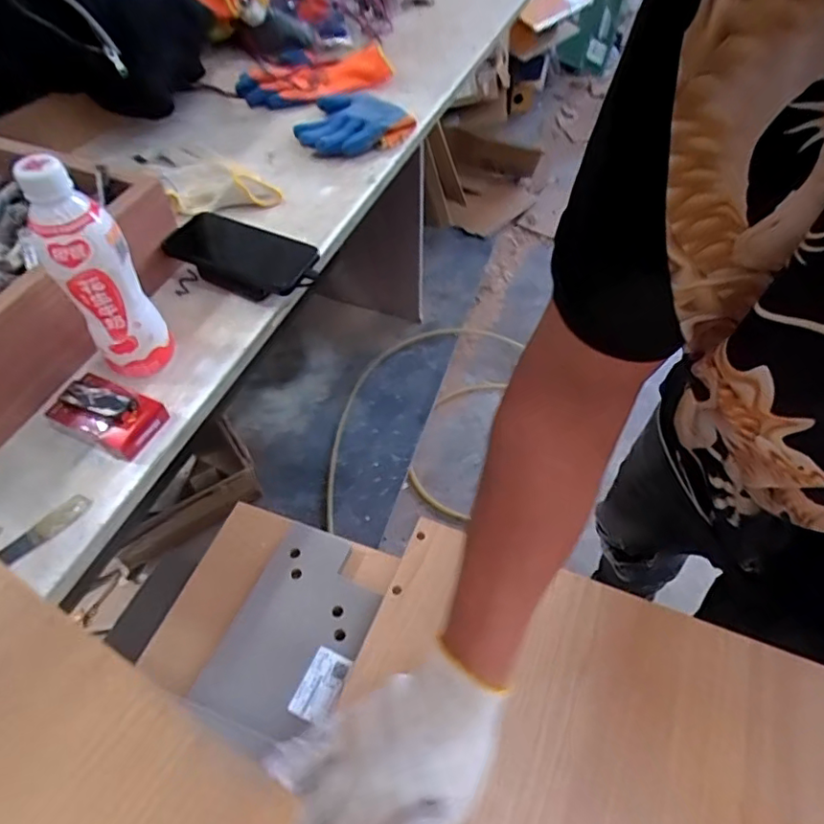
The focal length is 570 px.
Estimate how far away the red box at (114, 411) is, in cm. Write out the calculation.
Opposite edges: (63, 389), (152, 437)
Real size ≈ 9.1 cm
Size in the image = sqrt((152 - 63)^2 + (437 - 389)^2) = 101 px
Depth = focal length * real size / size in the image = 570 * 9.1 / 101 = 51.4 cm
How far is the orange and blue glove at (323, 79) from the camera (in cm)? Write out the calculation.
Opposite edges: (236, 94), (389, 63)
Real size ≈ 26.6 cm
Size in the image = sqrt((389 - 236)^2 + (94 - 63)^2) = 156 px
Depth = focal length * real size / size in the image = 570 * 26.6 / 156 = 97.2 cm
